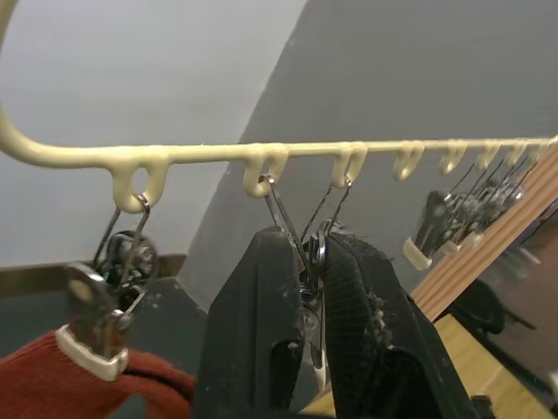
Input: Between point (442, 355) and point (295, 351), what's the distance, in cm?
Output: 2.6 cm
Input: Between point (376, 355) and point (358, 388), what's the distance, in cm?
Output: 0.8 cm
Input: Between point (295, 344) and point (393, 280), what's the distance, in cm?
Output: 2.5 cm
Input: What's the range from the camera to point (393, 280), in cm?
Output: 7.7 cm
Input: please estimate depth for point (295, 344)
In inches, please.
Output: 2.5 in
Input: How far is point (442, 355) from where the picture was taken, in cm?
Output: 6.7 cm
